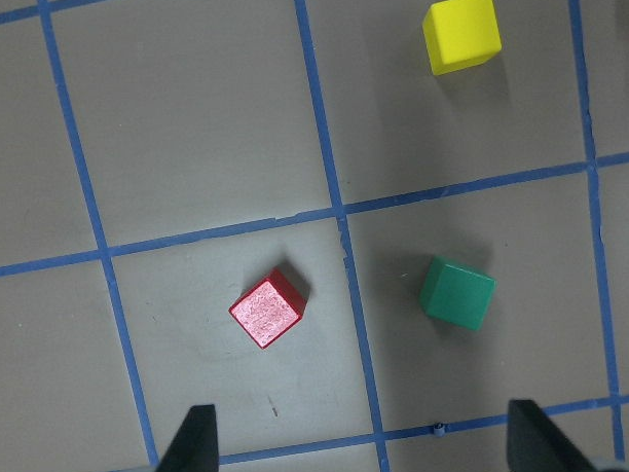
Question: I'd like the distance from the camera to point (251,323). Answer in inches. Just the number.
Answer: 16.6

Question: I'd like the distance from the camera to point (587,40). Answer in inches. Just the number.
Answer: 16.8

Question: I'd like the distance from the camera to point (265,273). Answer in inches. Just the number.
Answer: 18.5

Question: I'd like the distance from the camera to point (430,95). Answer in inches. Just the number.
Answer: 17.3

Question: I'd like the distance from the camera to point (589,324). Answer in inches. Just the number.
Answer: 18.1

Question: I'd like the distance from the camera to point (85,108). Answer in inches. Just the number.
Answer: 18.0

